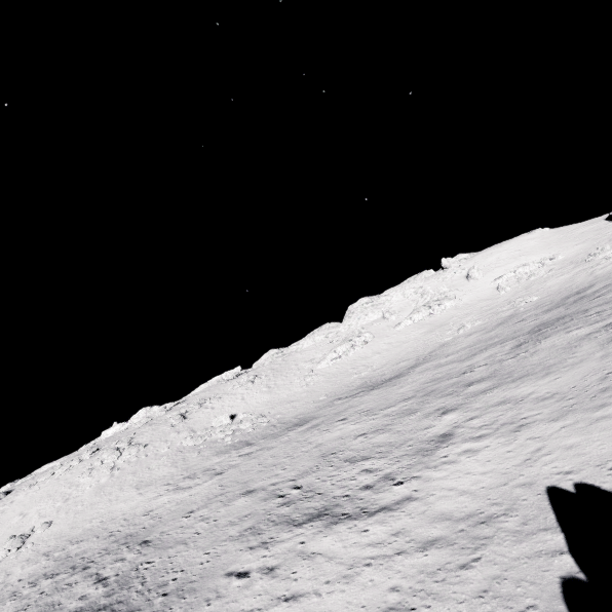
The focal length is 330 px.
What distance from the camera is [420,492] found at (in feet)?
47.6

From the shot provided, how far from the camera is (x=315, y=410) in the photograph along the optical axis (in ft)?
125

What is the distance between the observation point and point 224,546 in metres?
16.1

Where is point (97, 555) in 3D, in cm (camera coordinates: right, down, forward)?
(-1357, 1615, 2146)

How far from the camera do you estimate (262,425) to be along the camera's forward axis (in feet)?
130

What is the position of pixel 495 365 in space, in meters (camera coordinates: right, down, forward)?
(14.03, 4.40, 24.67)

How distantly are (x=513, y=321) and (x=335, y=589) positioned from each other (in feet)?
120

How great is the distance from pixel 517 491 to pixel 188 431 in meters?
40.1

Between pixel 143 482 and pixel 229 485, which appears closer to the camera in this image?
pixel 229 485

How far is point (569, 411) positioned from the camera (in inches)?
590

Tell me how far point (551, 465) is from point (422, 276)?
70.4 meters

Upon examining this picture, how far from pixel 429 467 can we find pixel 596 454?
6467 mm

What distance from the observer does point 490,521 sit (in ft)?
37.3

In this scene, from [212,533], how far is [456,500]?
12800 mm

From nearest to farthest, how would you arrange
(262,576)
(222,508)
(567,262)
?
(262,576) → (222,508) → (567,262)

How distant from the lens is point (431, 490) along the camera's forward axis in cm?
1432

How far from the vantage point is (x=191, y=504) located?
76.9 feet

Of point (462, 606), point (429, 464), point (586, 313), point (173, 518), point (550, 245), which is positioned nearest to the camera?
point (462, 606)

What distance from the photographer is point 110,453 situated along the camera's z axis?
42.9 m

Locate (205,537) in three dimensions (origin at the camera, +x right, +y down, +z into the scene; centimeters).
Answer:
(-534, 1232, 1766)

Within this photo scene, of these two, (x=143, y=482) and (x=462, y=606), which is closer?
(x=462, y=606)

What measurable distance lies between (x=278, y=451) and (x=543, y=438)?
1936 cm

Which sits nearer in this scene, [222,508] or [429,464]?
[429,464]
